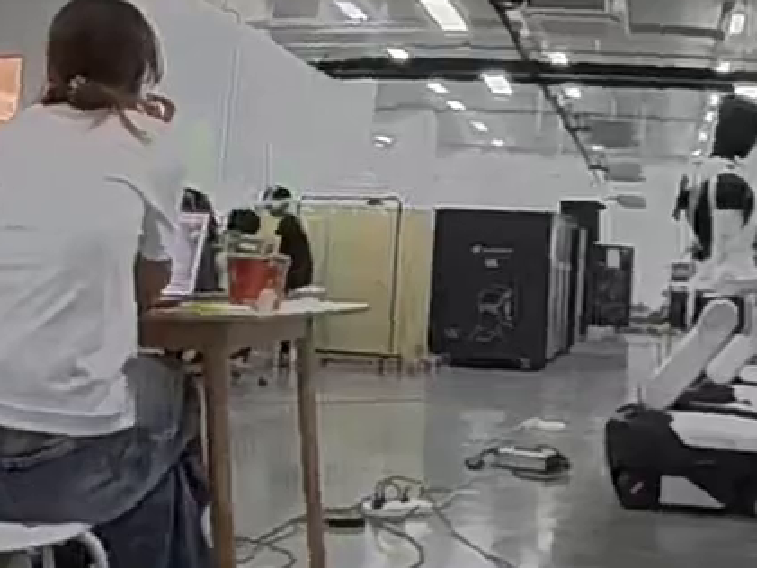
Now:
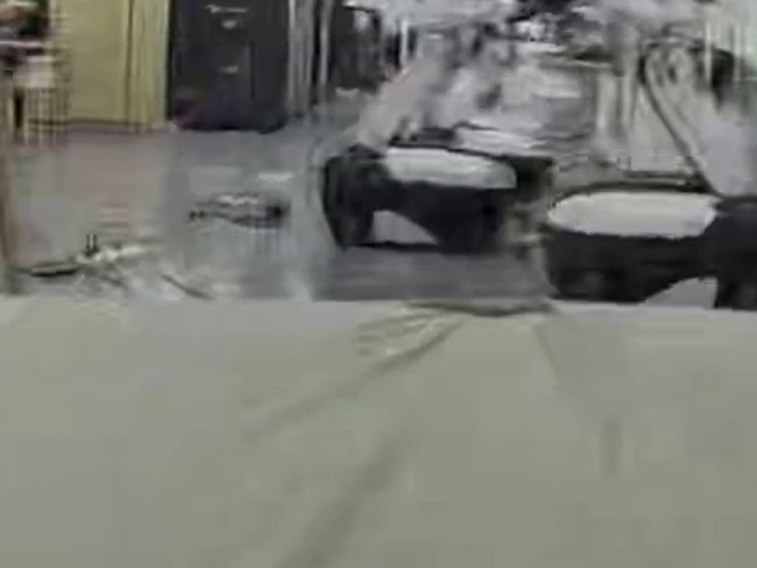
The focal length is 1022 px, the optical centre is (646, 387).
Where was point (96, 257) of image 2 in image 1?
[383, 509]
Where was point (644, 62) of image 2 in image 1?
out of view
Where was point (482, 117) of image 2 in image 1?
[753, 372]
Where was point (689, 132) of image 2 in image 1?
out of view
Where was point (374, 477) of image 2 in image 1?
out of view
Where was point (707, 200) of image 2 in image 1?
out of view
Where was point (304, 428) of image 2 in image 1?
out of view
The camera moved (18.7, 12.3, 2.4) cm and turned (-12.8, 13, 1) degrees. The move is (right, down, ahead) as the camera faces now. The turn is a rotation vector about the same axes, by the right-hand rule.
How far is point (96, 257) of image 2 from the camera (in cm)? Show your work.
In image 1: (383, 509)
Lens distortion: too large to triangulate
Depth: about 301.4 cm
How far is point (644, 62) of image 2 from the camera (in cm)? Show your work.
In image 1: out of view, so can't triangulate
Depth: about 284.7 cm
